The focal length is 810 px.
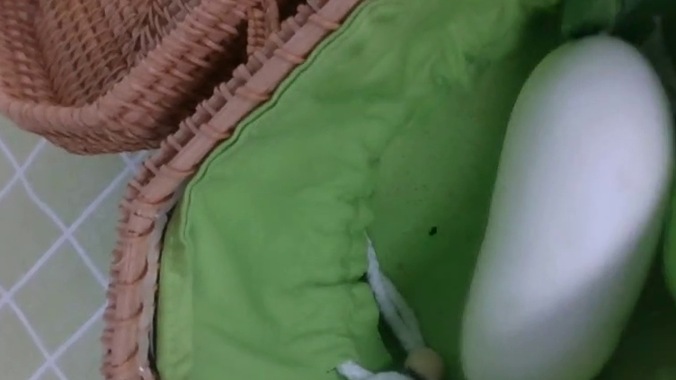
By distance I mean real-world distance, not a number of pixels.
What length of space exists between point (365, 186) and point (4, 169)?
221 millimetres

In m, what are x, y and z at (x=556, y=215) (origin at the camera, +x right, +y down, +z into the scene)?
(0.065, 0.008, 0.242)

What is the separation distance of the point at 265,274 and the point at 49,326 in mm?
191

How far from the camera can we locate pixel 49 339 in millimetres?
397

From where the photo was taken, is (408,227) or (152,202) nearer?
(152,202)

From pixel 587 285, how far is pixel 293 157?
0.10 m

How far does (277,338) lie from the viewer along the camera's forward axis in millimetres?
252

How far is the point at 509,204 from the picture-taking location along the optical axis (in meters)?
0.26

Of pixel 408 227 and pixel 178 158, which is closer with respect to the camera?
pixel 178 158

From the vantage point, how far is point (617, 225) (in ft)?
0.77

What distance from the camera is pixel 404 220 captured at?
290mm

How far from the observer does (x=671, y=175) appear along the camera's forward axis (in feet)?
0.77

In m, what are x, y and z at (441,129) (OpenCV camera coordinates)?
(0.036, -0.021, 0.284)

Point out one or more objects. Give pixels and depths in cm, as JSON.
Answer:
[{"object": "radish", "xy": [569, 229], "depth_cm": 24.0}]

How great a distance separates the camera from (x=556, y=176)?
0.24 metres

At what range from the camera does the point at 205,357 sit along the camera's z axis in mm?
231

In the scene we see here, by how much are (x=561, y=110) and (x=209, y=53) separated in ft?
0.36
